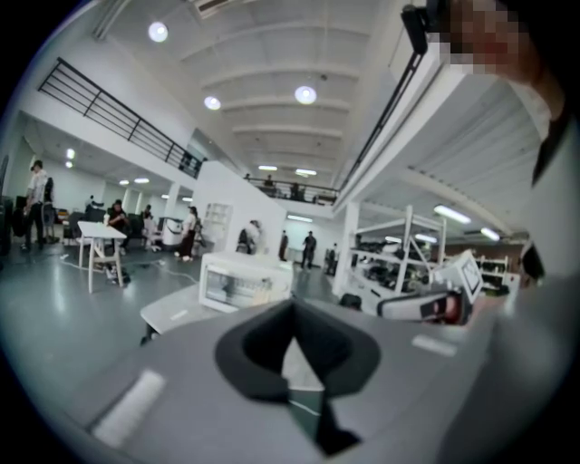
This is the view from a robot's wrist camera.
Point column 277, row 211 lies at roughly 14.4 ft from the camera.
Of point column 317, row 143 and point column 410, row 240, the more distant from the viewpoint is point column 317, row 143.
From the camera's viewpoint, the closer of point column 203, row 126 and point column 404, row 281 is point column 404, row 281.
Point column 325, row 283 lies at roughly 13.3 ft from the camera.
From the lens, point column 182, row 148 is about 12.3 ft away.
